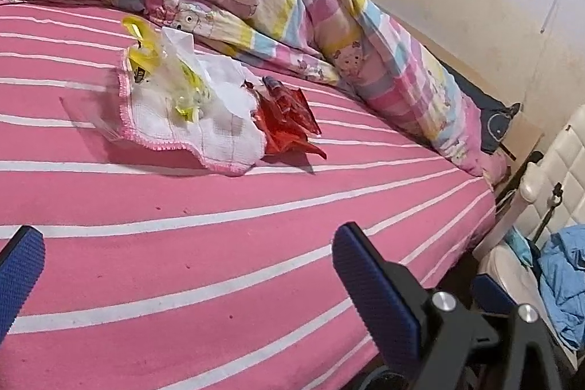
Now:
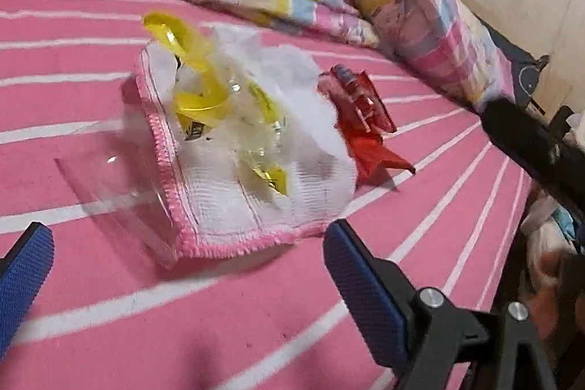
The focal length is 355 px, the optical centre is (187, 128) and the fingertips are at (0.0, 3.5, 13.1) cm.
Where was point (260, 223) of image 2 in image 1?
[175, 137]
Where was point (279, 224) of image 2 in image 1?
[188, 140]
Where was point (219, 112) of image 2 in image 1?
[154, 64]
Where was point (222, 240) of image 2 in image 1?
[148, 138]
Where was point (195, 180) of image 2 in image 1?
[138, 104]
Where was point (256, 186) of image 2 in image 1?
[177, 119]
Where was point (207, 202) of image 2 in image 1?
[143, 116]
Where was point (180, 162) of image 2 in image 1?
[132, 96]
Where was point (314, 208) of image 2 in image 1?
[224, 152]
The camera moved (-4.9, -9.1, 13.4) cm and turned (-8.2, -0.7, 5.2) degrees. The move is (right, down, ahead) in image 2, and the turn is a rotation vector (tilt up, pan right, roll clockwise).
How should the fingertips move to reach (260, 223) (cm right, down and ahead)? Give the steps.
In image 1: (175, 137)
Lens distortion: small
With the camera's turn undone = (175, 137) rotated by (8.2, 0.7, -5.2) degrees = (178, 87)
Parallax in y = 87 - 223 = -136 px
Pixels from centre = 87 - 128 = -41 px
Depth = (focal length * move down - pixels from centre * move ahead) / parallax = (355 * (-9.1) - (-41) * 13.4) / (-136) = (-3230.5 - (-549.4)) / (-136) = -2681.1 / (-136) = 19.7 cm
Right of the camera: about 4.3 cm
Down from the camera: about 5.5 cm
From the fingertips = (right, down, depth) - fingertips = (4.3, 5.5, 19.7) - (0.0, 3.5, 13.1) = (4.3, 2.0, 6.6) cm
Is that point where the fingertips would close? no
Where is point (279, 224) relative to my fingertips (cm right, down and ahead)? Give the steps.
In image 1: (188, 140)
Lens distortion: small
With the camera's turn undone = (188, 140) rotated by (8.2, 0.7, -5.2) degrees = (191, 89)
Parallax in y = 89 - 224 = -135 px
Pixels from centre = 89 - 128 = -39 px
Depth = (focal length * move down - pixels from centre * move ahead) / parallax = (355 * (-9.1) - (-39) * 13.4) / (-135) = (-3230.5 - (-522.6)) / (-135) = -2707.9 / (-135) = 20.1 cm
Right of the camera: about 5.5 cm
Down from the camera: about 5.7 cm
From the fingertips = (right, down, depth) - fingertips = (5.5, 5.7, 20.1) - (0.0, 3.5, 13.1) = (5.5, 2.2, 7.0) cm
Is that point where the fingertips would close? no
